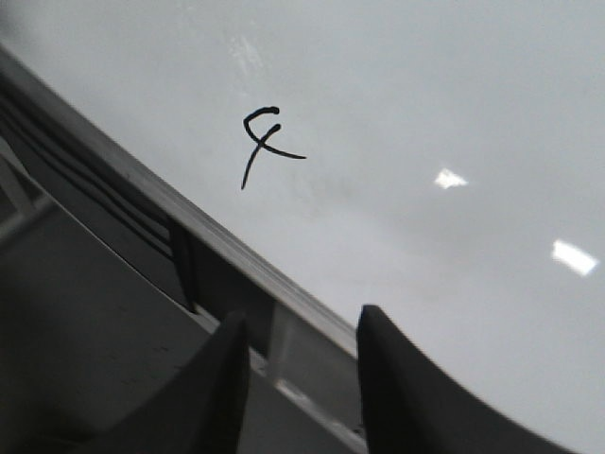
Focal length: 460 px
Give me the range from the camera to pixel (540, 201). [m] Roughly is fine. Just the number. 0.27
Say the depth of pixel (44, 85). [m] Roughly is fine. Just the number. 0.40
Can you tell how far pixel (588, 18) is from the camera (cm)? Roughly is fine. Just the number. 25
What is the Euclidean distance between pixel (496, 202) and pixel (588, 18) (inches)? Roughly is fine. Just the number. 4
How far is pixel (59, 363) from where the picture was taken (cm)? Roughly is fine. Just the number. 108
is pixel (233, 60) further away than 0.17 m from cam yes
